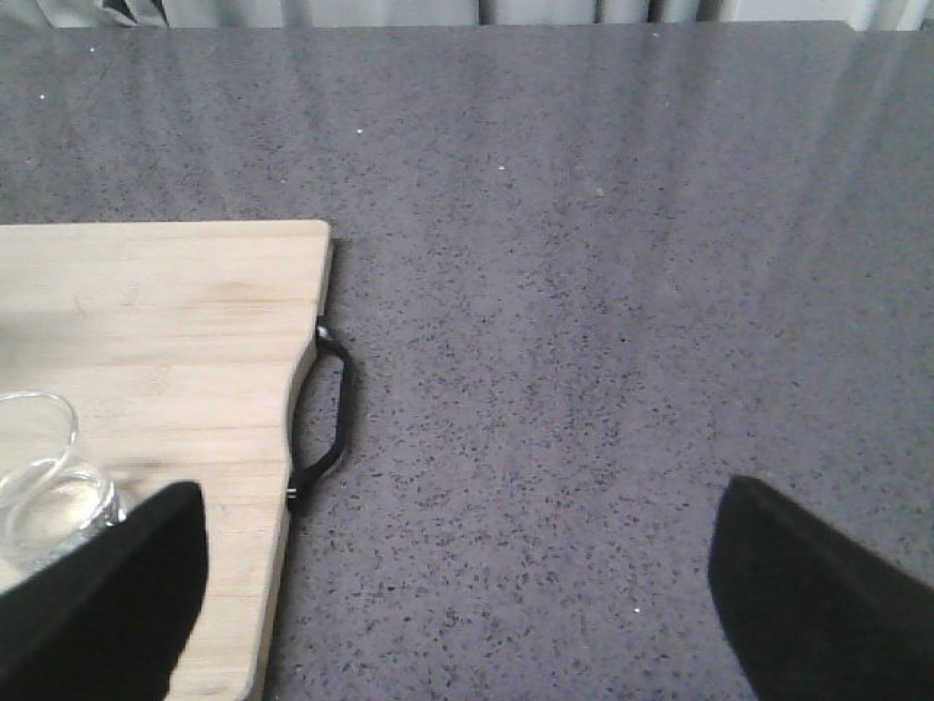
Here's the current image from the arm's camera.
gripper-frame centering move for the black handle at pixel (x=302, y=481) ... left 7.2 cm / down 9.9 cm
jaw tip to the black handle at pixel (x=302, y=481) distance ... 21.2 cm
